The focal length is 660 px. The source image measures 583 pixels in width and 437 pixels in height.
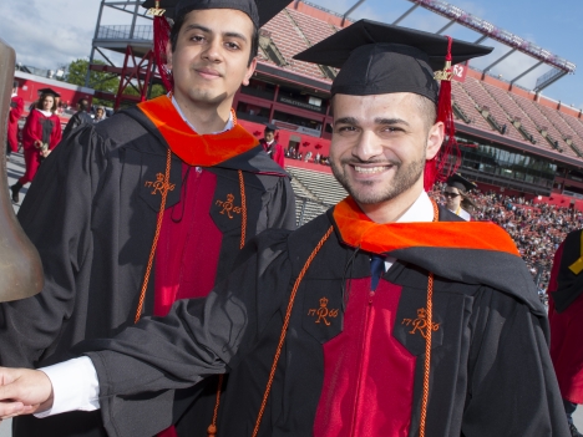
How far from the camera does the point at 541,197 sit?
4110cm

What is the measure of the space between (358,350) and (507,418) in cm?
33

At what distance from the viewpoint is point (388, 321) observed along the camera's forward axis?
5.10 feet

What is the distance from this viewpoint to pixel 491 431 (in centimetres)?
146

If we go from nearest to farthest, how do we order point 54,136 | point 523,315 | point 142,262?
point 523,315 < point 142,262 < point 54,136

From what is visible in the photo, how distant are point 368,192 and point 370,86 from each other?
0.27 m

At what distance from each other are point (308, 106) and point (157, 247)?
31101 mm

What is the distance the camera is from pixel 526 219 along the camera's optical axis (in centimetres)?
3340

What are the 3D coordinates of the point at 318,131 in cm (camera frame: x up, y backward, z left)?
(421, -3237, -124)

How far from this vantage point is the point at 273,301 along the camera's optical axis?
1.65 m

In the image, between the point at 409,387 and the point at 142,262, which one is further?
the point at 142,262

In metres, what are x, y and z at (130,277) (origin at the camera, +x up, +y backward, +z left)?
(-0.16, -1.79, 0.44)

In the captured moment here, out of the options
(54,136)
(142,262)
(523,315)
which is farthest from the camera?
(54,136)

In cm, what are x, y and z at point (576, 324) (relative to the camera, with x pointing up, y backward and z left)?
(-85, -569, -227)

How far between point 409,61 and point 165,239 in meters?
0.81

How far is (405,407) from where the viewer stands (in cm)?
150

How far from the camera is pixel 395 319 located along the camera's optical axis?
5.11 ft

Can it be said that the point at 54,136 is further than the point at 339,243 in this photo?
Yes

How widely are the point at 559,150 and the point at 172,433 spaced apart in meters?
43.8

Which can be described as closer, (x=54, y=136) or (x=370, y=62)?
(x=370, y=62)

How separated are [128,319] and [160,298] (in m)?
0.10

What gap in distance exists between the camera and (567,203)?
42.9 meters

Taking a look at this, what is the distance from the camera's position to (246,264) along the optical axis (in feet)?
5.55
